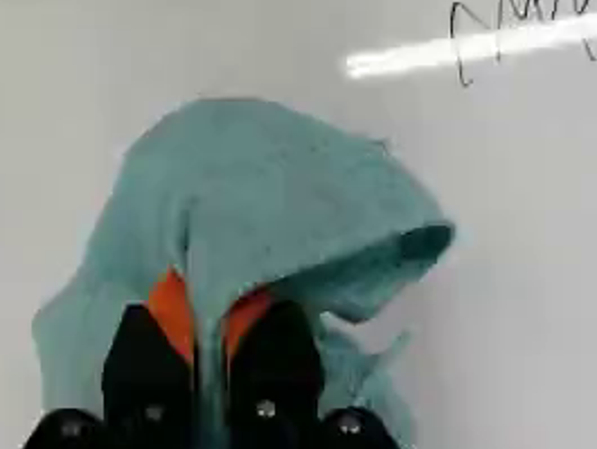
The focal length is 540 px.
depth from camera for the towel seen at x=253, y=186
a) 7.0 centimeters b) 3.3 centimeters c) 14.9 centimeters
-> c
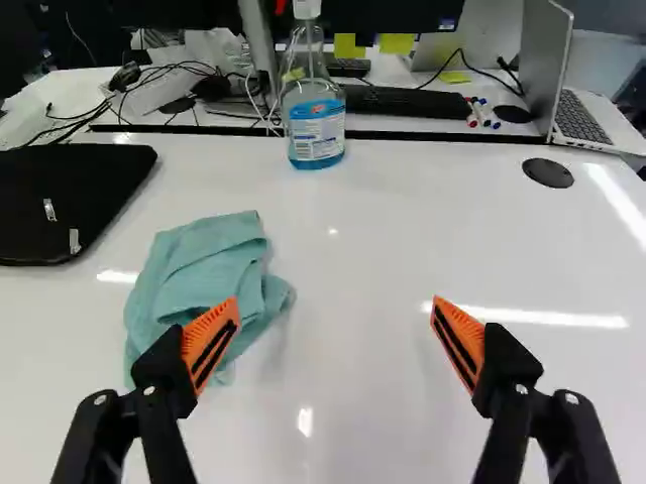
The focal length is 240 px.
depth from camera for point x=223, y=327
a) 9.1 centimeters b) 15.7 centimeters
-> b
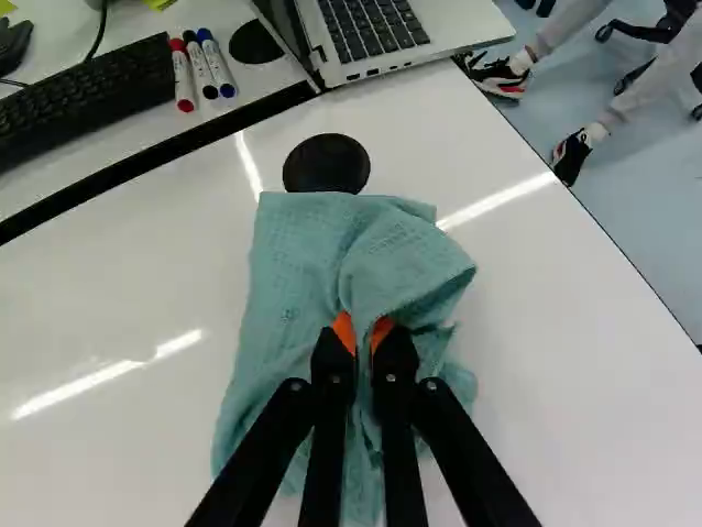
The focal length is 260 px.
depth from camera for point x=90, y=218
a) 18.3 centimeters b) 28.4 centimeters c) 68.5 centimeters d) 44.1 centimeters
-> b
